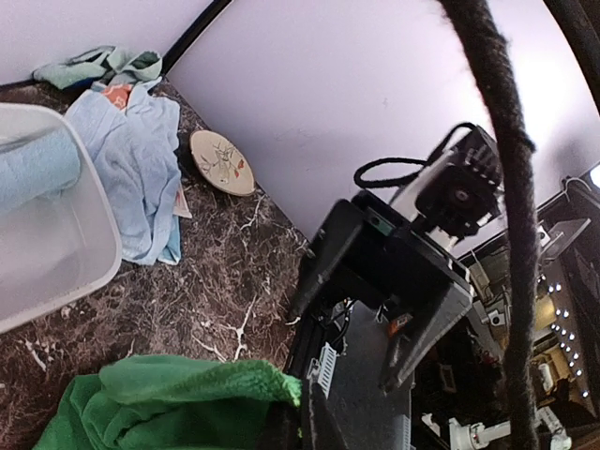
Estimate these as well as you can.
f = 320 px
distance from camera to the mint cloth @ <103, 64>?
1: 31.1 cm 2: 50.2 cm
2
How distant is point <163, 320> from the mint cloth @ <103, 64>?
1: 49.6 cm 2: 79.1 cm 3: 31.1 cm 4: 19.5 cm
1
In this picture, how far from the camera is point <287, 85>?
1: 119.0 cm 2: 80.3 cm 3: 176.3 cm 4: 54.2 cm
2
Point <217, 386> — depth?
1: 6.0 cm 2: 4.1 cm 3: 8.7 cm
3
